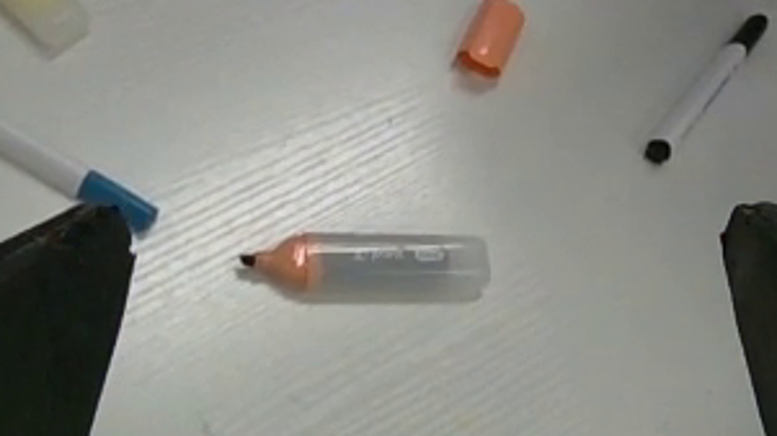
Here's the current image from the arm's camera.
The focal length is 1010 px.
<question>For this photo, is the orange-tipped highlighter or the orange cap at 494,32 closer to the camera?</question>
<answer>the orange-tipped highlighter</answer>
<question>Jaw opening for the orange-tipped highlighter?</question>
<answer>2.6 cm</answer>
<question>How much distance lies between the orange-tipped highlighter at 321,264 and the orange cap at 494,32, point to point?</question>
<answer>14.6 cm</answer>
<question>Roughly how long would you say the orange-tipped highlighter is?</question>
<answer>10.1 cm</answer>
